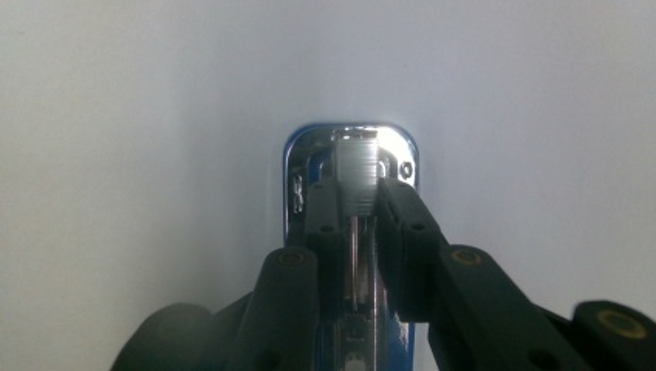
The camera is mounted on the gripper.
sensor-to-point <149, 228> distance	15.4 centimeters
point <240, 224> camera distance	15.3 centimeters
3D distance between point <149, 228> and point <240, 224>	4.2 centimeters
far object point <607, 64> vs point <382, 246>	point <607, 64>
